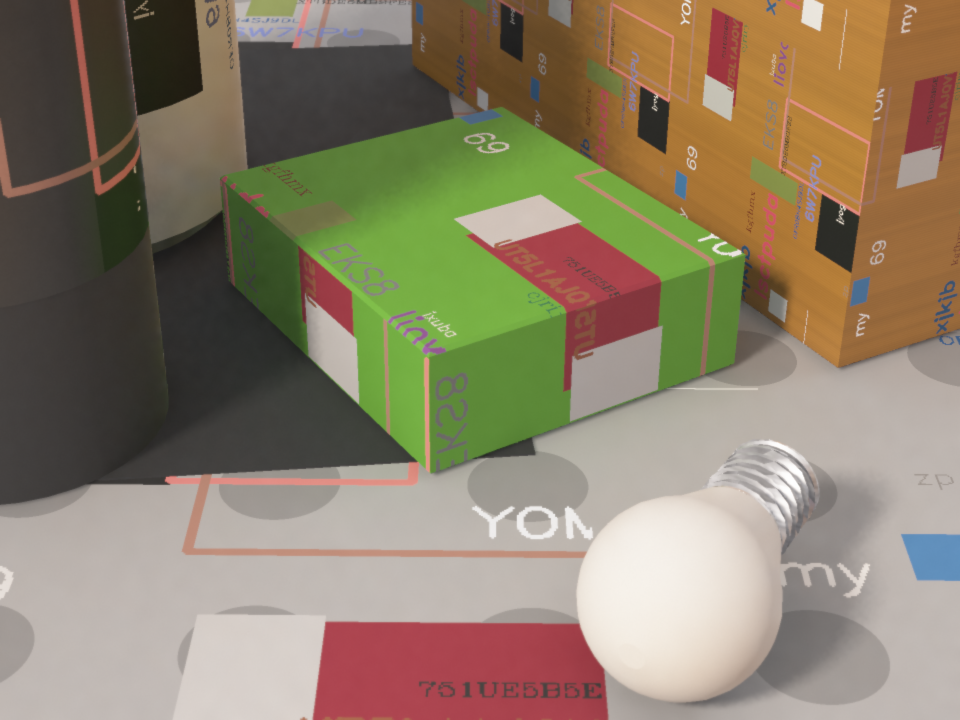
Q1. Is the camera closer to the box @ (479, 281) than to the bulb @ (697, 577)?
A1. no

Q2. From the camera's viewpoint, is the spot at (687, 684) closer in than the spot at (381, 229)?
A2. yes

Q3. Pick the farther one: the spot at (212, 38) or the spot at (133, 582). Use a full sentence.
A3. Comparing the spot at (212, 38) with the spot at (133, 582), the object at greater depth is the spot at (212, 38).

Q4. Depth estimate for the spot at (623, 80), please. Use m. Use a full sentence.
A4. From the lens, the spot at (623, 80) is about 0.373 m away.

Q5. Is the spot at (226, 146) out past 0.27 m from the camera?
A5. yes

